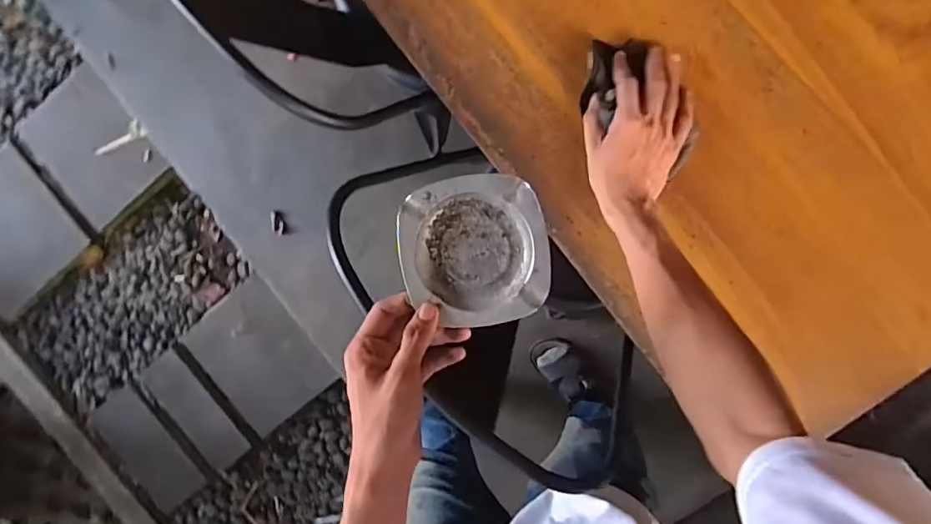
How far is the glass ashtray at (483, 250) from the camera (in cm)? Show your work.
Opposite edges: (397, 251), (550, 251)
True size ≈ 11.7 cm
Size in the image = 550 − 397 = 153 px
Focal length ≈ 520 px
Distance = focal length × true size ÷ size in the image = 520 × 11.7 ÷ 153 = 39.8 cm
